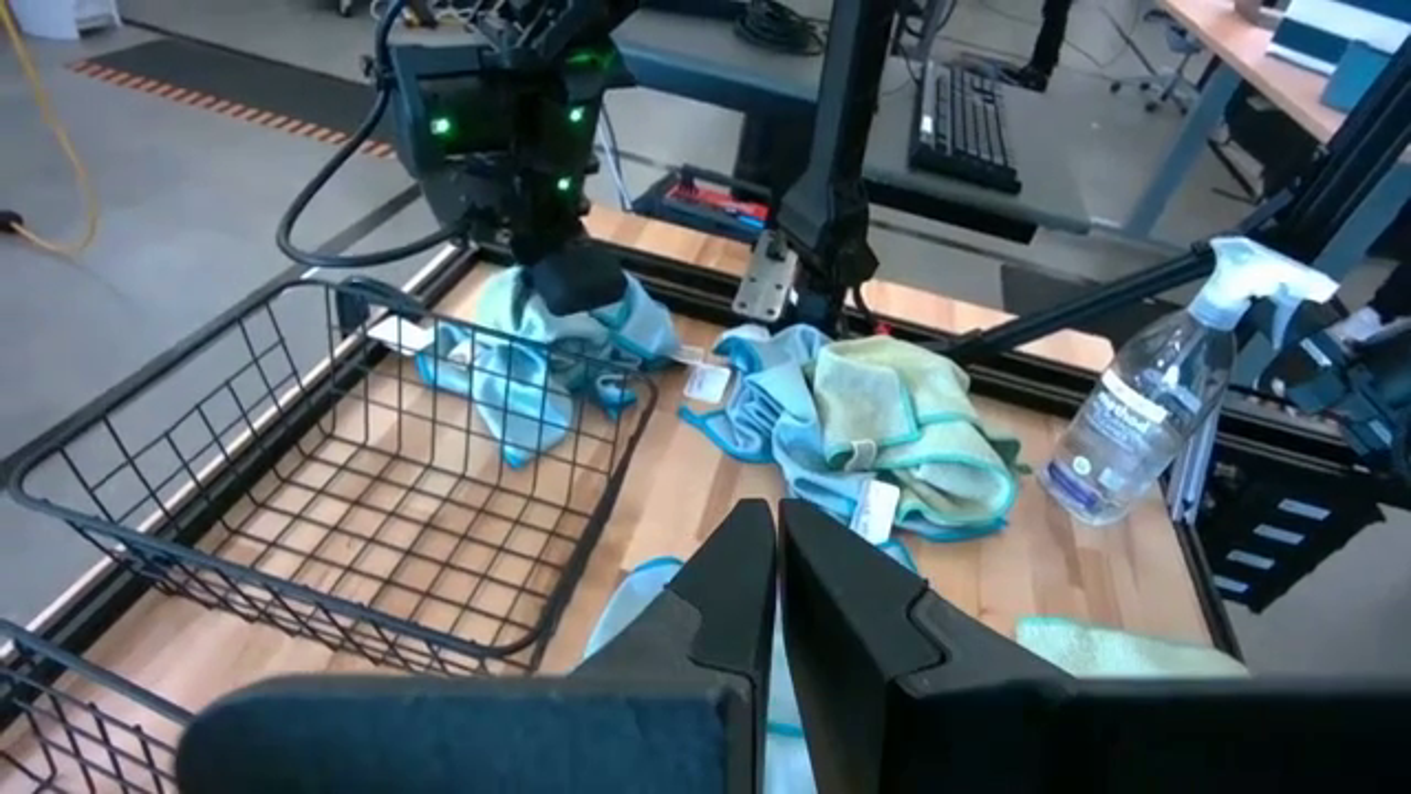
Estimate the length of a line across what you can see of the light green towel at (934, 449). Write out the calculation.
Real size ~ 20.1 cm
Edge pixels: (817, 355), (1008, 508)
Size in the image = sqrt((1008 - 817)**2 + (508 - 355)**2) = 245 px
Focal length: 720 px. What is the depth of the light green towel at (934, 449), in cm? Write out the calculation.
Depth = focal length * real size / size in the image = 720 * 20.1 / 245 = 59.1 cm
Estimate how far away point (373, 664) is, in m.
0.436
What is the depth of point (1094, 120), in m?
4.012
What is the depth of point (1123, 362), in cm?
56.5
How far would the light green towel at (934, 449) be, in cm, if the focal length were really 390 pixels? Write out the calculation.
Depth = focal length * real size / size in the image = 390 * 20.1 / 245 = 32.0 cm
